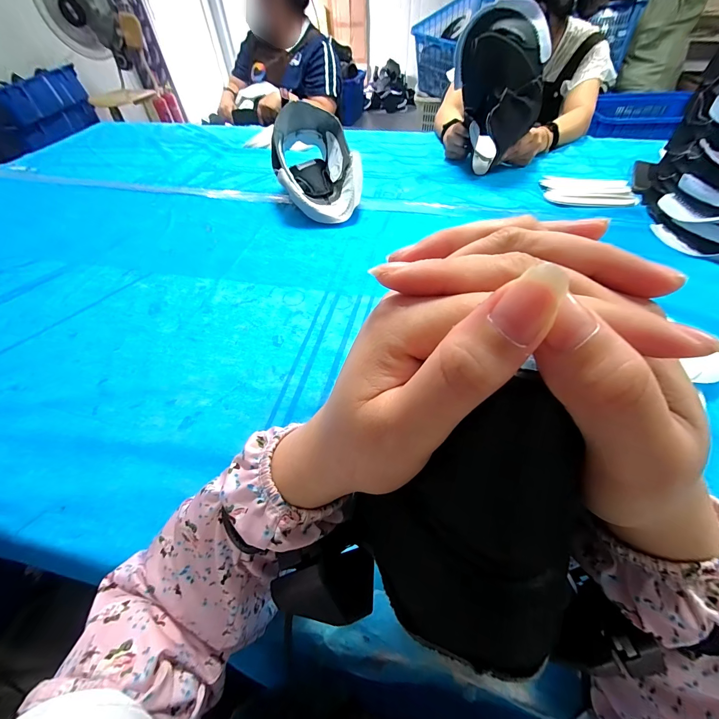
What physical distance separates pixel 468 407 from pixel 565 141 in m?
1.048

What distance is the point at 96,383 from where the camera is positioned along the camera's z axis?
0.437 meters

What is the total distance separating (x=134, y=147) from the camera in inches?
39.79

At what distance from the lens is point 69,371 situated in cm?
45.5

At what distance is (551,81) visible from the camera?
93.5 centimetres

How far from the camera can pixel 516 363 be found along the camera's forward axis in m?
0.080

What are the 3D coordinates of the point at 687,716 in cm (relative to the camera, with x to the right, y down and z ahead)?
(15.9, 17.3, 15.4)

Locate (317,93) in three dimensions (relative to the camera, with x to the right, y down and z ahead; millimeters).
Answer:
(-167, -1059, 1270)

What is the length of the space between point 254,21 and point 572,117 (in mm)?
1190

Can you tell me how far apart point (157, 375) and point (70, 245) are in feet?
1.548

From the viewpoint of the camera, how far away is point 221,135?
39.34 inches

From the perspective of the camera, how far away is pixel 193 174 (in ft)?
2.828

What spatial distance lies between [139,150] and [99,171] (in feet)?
0.495

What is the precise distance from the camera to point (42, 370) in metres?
0.462

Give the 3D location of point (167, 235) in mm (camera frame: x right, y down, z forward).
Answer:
(-404, -260, 669)

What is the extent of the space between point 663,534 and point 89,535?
444 millimetres

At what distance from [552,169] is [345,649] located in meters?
0.981

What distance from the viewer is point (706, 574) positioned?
0.121 metres

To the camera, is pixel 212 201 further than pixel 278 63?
No

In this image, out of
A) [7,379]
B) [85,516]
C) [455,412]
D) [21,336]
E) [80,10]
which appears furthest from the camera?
[80,10]

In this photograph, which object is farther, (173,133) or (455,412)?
(173,133)

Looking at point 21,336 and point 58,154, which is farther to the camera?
point 58,154

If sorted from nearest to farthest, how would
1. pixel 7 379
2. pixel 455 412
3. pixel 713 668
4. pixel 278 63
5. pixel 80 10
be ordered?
pixel 455 412, pixel 713 668, pixel 7 379, pixel 278 63, pixel 80 10
